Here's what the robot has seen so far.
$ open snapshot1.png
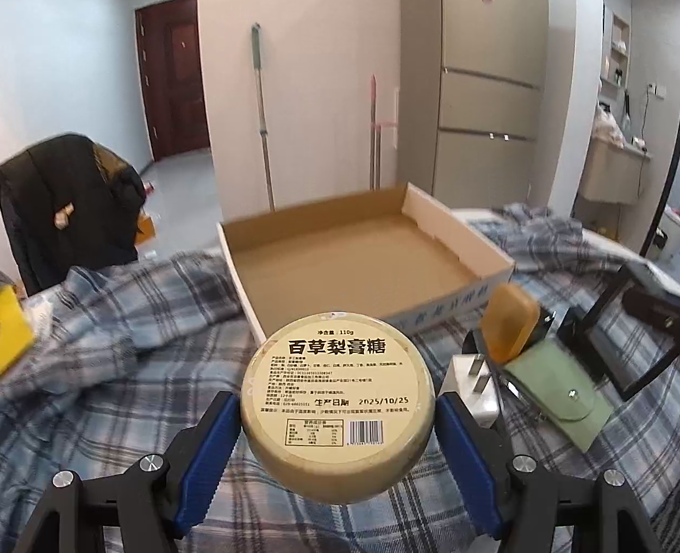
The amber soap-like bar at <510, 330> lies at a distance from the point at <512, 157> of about 136.7cm.
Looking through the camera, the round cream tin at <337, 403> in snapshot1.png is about 10.2cm away.
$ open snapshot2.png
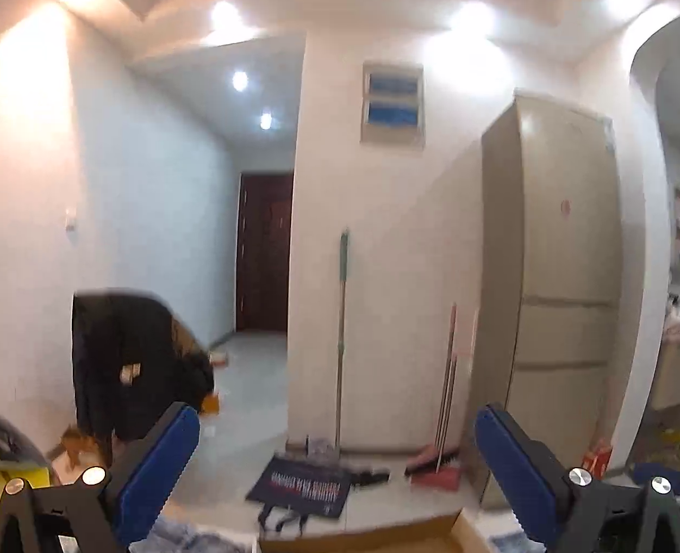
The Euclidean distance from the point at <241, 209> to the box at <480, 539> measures 447.7cm.
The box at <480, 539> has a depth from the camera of 25.2cm.
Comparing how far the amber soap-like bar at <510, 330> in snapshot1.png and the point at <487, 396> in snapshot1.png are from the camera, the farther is the amber soap-like bar at <510, 330> in snapshot1.png.
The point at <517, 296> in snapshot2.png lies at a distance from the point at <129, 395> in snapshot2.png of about 156.4cm.
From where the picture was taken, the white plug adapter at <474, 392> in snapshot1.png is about 17.0cm away.
